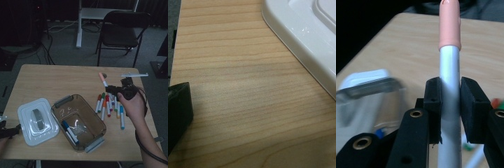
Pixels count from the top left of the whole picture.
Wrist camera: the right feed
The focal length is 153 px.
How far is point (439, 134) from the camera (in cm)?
8.1
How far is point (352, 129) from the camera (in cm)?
37.9
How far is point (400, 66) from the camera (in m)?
0.47
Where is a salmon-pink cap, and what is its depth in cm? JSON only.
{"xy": [449, 24], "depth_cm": 11.6}
